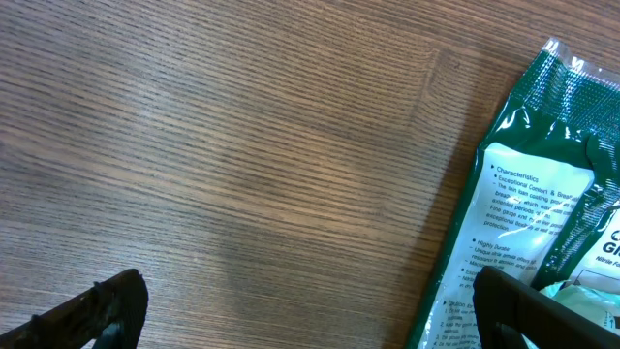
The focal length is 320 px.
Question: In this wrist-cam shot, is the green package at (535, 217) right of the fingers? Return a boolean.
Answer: True

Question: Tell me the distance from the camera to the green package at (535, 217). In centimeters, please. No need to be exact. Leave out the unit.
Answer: 14

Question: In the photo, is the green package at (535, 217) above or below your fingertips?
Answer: Above

